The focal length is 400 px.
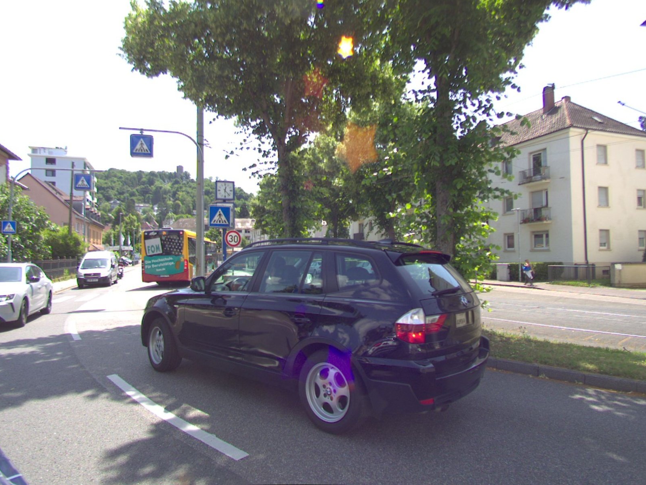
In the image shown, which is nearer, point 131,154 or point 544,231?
point 131,154

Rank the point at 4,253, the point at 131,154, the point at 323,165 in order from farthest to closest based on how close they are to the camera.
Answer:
the point at 323,165 > the point at 4,253 > the point at 131,154

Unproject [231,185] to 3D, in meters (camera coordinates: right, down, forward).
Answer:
(-4.77, -2.91, 20.78)

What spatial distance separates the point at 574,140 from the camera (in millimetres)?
28365

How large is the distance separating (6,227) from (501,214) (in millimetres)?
21954

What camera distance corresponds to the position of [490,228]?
8523mm

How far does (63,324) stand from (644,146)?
37.9 meters

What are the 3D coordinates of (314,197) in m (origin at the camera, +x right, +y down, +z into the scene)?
(-0.25, -1.25, 11.43)

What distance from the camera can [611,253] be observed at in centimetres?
2919

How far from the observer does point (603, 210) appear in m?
29.1

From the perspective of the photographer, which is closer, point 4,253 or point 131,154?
point 131,154

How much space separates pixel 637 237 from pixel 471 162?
1186 inches

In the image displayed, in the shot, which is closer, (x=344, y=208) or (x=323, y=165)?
(x=323, y=165)

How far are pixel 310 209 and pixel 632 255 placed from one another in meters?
28.9

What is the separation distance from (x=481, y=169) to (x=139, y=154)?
41.2 ft

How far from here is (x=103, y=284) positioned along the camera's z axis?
23782 millimetres

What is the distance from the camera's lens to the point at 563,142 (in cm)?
2853

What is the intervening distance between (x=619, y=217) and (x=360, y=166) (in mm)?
18783

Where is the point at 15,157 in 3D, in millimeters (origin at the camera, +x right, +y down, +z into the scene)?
(-21370, -5740, 26784)

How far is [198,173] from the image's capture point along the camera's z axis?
52.8 feet

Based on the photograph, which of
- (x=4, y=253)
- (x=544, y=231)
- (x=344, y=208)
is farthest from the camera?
(x=344, y=208)

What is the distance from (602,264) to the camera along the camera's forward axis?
2882cm

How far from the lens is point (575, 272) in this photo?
27.8 metres
